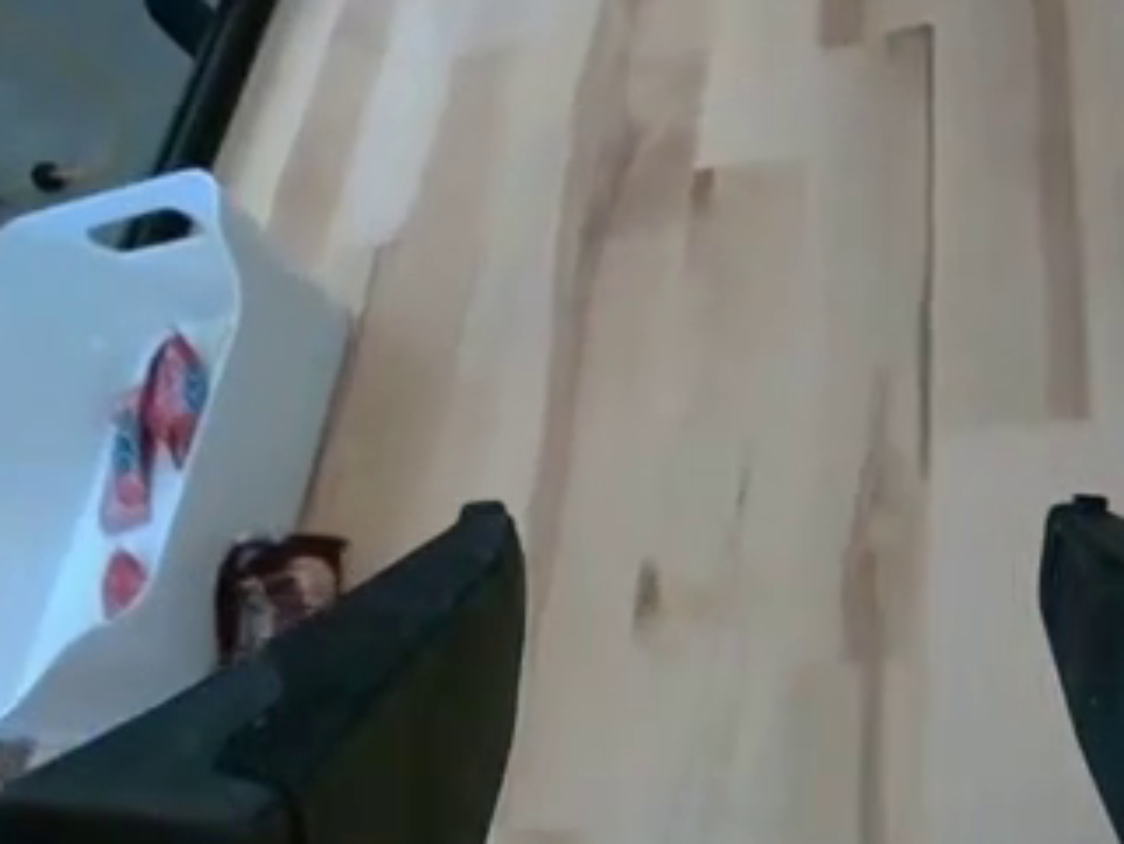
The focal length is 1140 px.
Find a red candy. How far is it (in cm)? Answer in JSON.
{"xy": [180, 372], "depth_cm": 45.5}
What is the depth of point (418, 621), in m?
0.080
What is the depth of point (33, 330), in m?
0.455
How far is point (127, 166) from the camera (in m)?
2.425
